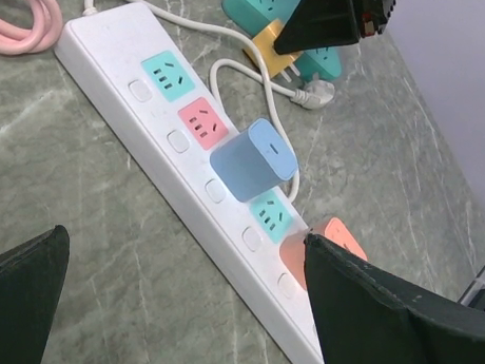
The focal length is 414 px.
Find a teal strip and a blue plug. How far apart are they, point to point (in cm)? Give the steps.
Teal strip: at (270, 0), depth ≈ 41.7 cm
Blue plug: at (253, 159), depth ≈ 26.4 cm
Difference in the image plane ≈ 17.8 cm
Depth difference = 41.7 − 26.4 = 15.3 cm
Straight-line distance = √(difference in the image plane² + depth difference²) = √(17.8² + 15.3²) = 23.5 cm
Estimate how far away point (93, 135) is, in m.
0.274
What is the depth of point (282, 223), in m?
0.310
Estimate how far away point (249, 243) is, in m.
0.282
